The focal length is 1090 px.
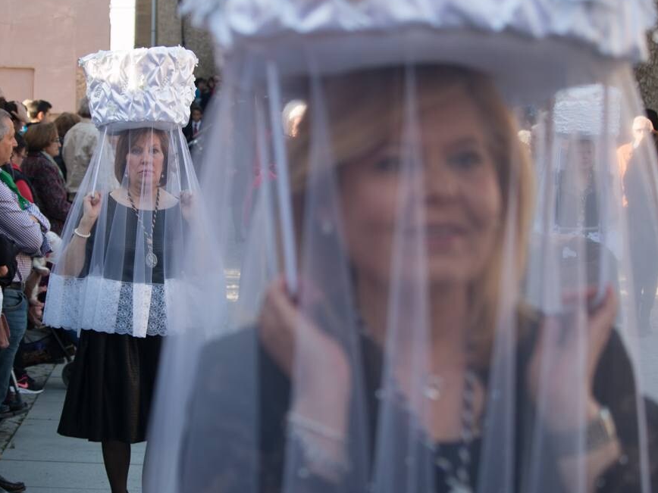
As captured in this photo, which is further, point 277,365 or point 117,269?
point 117,269

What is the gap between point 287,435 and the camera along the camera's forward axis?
1696 millimetres

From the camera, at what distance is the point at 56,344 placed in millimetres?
7343

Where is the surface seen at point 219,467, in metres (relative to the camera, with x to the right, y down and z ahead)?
(-0.18, 0.35, 1.74)

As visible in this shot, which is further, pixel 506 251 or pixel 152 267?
pixel 152 267

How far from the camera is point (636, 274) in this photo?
1964 mm

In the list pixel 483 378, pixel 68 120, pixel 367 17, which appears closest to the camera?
pixel 367 17

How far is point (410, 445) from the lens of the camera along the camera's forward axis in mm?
1694

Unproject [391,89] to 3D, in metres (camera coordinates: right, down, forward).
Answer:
(0.10, -0.25, 1.73)

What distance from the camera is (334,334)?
1713mm

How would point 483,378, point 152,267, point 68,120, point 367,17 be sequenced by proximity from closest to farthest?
point 367,17 → point 483,378 → point 152,267 → point 68,120

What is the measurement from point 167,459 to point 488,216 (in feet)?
2.43

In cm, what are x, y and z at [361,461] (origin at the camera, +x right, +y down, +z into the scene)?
(5, 33, 169)

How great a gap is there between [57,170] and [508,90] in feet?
21.2

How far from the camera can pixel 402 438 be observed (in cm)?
170

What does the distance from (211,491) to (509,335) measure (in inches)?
21.2

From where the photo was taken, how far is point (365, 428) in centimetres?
170

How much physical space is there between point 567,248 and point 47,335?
5874mm

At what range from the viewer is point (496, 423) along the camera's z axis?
174cm

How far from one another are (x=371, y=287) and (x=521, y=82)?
0.42 metres

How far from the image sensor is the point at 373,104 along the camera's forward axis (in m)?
1.73

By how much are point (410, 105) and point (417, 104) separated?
3 centimetres

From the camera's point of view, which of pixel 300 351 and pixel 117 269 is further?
pixel 117 269
